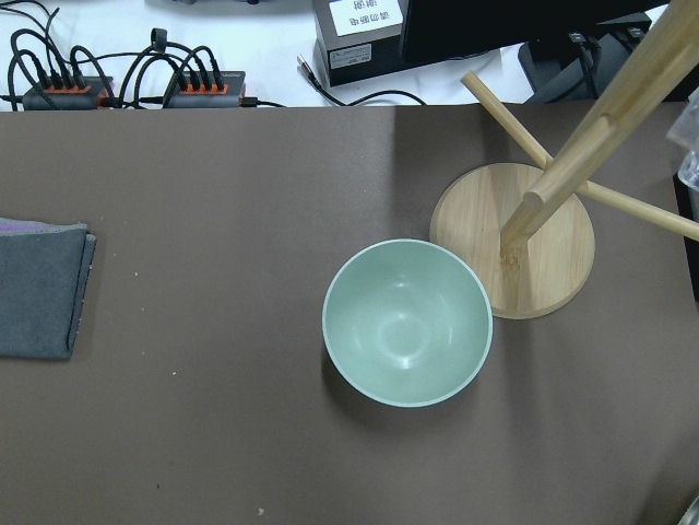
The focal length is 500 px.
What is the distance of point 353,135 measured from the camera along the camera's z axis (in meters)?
0.51

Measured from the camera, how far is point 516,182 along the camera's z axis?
1.579 feet

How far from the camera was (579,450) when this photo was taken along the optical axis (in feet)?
1.39

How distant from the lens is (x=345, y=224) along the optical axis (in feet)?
1.59

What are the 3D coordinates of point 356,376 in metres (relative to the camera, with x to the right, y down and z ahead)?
(0.004, 0.091, 0.399)

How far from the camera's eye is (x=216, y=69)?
0.60m

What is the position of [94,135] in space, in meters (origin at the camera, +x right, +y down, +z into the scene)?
(-0.264, -0.129, 0.519)

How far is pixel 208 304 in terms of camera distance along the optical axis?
0.47 metres

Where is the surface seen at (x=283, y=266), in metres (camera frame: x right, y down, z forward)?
(-0.063, 0.005, 0.475)

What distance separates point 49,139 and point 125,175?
0.09 metres

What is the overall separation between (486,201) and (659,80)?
252 millimetres

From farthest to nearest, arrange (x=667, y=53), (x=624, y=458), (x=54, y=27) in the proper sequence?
(x=54, y=27) > (x=624, y=458) > (x=667, y=53)

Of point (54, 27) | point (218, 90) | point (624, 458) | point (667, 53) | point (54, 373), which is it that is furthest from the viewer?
point (54, 27)

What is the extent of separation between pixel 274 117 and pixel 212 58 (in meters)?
0.13

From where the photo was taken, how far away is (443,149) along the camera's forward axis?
0.51 metres

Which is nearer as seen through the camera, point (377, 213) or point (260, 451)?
point (260, 451)

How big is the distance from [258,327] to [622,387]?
32.3 cm

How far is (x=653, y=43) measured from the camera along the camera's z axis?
216 mm

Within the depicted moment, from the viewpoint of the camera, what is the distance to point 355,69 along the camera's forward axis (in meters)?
0.63

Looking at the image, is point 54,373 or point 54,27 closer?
point 54,373

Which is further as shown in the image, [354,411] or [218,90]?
[218,90]

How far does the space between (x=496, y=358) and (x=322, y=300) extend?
0.16 m

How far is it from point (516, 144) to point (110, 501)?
1.608 ft
